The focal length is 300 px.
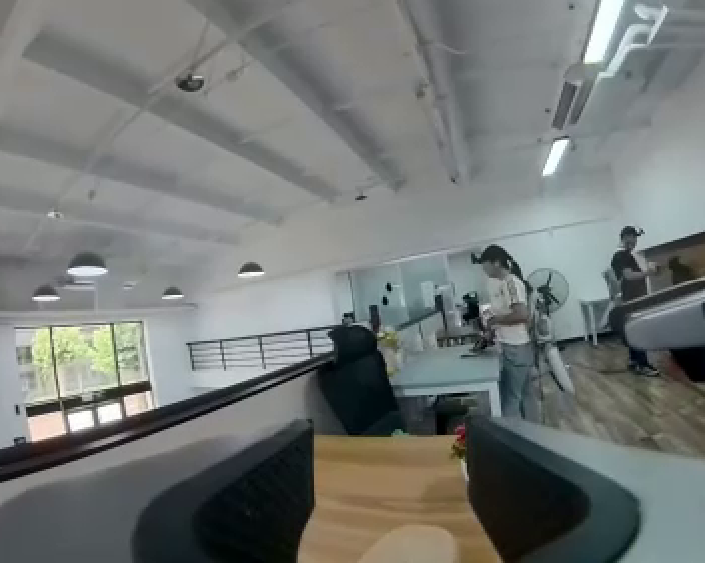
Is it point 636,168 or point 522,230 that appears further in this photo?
point 522,230

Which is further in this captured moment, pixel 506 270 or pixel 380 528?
pixel 506 270

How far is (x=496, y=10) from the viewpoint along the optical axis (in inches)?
74.74

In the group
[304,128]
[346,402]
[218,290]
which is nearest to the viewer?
[346,402]

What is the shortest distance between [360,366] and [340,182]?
5017 millimetres

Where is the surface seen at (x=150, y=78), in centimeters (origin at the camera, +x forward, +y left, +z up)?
(251.3, 213.4, 205.2)

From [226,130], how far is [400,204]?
11.060 ft

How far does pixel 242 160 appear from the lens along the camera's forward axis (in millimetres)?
4463

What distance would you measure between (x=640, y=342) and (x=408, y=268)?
565.3cm

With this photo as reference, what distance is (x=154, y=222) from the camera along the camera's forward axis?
5.420m

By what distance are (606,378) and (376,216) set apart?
185.70 inches

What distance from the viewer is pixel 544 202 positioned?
4.840m

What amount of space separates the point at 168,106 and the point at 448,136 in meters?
3.531

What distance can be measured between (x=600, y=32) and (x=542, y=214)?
393.2 cm

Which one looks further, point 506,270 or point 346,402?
point 506,270

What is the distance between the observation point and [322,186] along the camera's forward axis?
5.882 metres

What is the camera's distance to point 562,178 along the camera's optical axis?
4.691 meters

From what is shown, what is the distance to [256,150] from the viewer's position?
4307mm

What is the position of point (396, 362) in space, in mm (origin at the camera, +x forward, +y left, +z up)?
(2061, -301, -572)

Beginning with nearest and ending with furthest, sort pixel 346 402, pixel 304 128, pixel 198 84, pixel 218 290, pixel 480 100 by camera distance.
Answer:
pixel 346 402, pixel 198 84, pixel 480 100, pixel 304 128, pixel 218 290

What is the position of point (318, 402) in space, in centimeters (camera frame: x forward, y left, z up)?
(131.5, 16.0, -54.4)

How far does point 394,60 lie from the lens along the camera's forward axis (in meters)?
2.721

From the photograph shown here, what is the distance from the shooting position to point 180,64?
7.998ft
